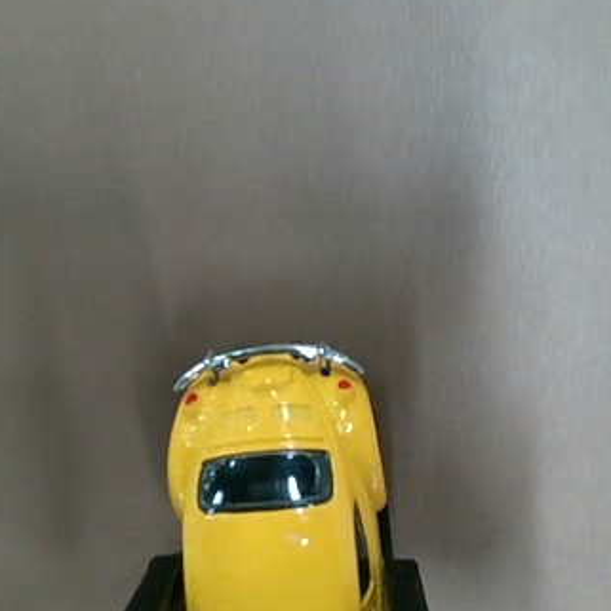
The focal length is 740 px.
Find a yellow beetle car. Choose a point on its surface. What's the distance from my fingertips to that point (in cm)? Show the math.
Where the fingertips would meet: at (283, 597), depth ≈ 16.4 cm
Yellow beetle car: at (275, 463), depth ≈ 13.7 cm
Forward = object depth − fingertip depth = 13.7 − 16.4 = -2.7 cm
Right of the fingertips ≈ 0.0 cm
Down from the fingertips ≈ -3.5 cm
Distance = √(forward² + right² + down²) = √((-2.7)² + 0.0² + (-3.5)²) = 4.4 cm
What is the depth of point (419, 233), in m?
0.160
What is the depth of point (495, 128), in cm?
15.6
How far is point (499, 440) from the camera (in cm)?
16.5
